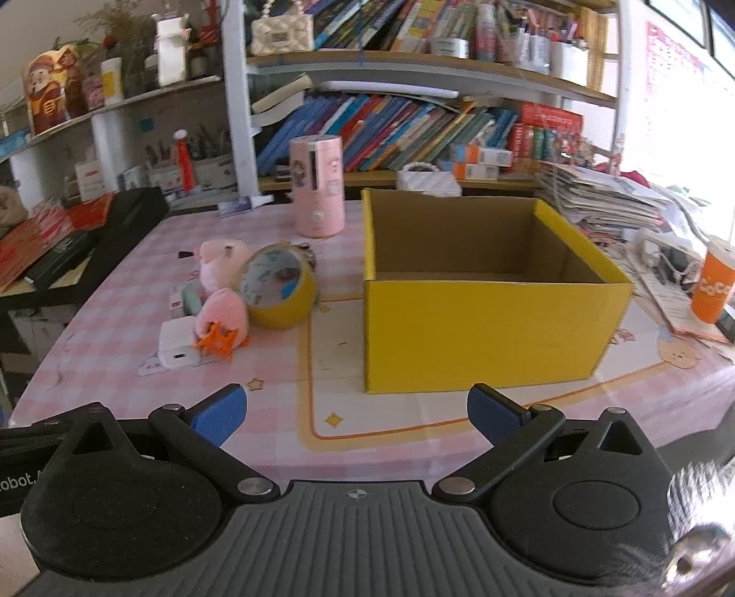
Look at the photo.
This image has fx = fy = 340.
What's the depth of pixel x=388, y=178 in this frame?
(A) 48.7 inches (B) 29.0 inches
B
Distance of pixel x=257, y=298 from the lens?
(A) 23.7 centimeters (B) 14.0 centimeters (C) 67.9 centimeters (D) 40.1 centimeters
D
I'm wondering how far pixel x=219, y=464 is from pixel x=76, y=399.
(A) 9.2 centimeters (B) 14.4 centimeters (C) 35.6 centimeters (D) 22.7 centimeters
C
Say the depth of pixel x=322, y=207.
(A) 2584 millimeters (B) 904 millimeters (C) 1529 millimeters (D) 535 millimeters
D
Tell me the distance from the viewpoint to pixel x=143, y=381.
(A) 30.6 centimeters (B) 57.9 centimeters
A
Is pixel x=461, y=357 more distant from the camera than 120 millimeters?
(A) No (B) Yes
B
